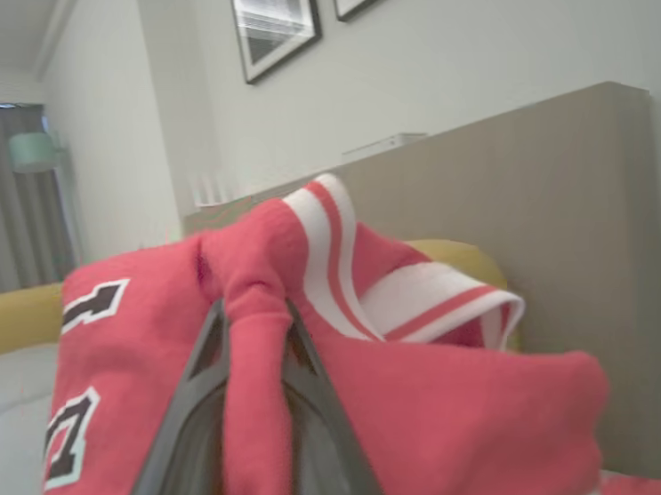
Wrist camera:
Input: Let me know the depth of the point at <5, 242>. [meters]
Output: 2.82 m.
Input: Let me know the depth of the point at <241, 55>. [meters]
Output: 1.71 m.
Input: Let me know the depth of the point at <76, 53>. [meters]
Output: 2.44 m.
